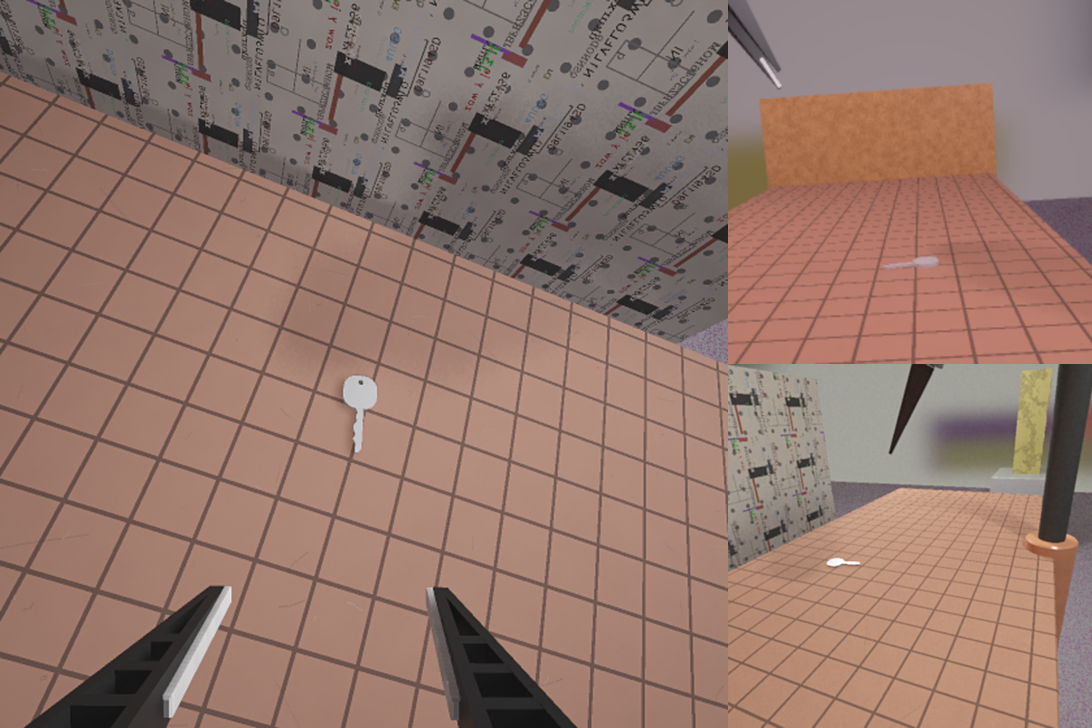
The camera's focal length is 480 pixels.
Please report the distance between the lens and the spot at pixel (x=335, y=208).
a: 23.6 cm
b: 43.6 cm
Answer:
b: 43.6 cm
Range to the spot at pixel (x=231, y=712)?
a: 27.6 cm
b: 14.6 cm
c: 7.8 cm
Answer:
a: 27.6 cm
Can you measure the spot at pixel (x=288, y=353) to the key located at (x=360, y=401)?
a: 4.0 cm
b: 6.7 cm
c: 2.4 cm
d: 11.2 cm
Answer:
b: 6.7 cm
Between the key located at (x=360, y=401) and the spot at pixel (x=358, y=597), what's closest to the camera?
a: the key located at (x=360, y=401)
b: the spot at pixel (x=358, y=597)
Answer:
b: the spot at pixel (x=358, y=597)
how far away is the spot at pixel (x=518, y=184) from the camera in this shot
a: 108.2 cm
b: 75.7 cm
c: 154.6 cm
Answer:
b: 75.7 cm
